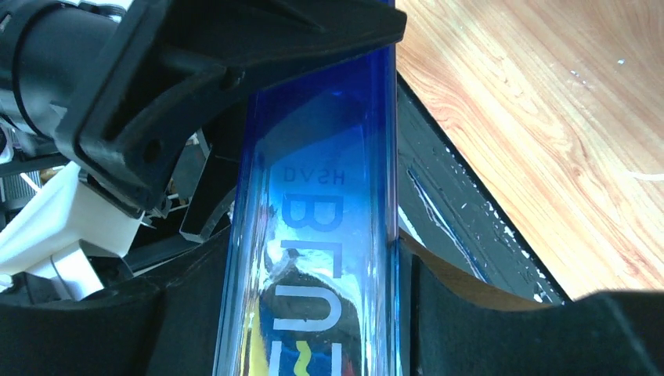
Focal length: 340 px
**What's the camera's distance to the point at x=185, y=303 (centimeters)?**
8.6 centimeters from the camera.

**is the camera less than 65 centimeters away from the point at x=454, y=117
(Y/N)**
Y

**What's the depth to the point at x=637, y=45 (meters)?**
That's 0.195 meters.

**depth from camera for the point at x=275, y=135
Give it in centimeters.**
Depth: 12.3 centimeters.

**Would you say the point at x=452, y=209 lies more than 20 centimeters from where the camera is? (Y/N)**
Y

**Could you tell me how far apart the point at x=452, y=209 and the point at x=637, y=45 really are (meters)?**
They're about 0.202 meters apart.

